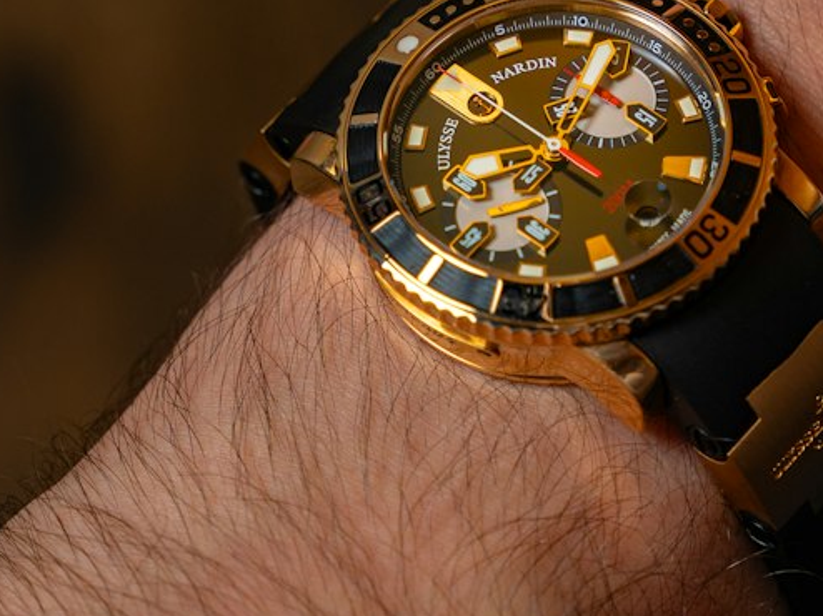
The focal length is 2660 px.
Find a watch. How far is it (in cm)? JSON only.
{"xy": [625, 248], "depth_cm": 25.3}
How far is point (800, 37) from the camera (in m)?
0.271
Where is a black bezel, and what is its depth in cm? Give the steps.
Location: (572, 293)
Edge pixels: (339, 177), (772, 163)
Size in the image = √((772 − 339)² + (177 − 163)²) = 433 px
Physical size ≈ 4.1 cm
Distance = focal length × physical size ÷ size in the image = 2660 × 4.1 ÷ 433 = 25.2 cm
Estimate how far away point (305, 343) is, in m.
0.260
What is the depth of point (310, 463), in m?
0.252
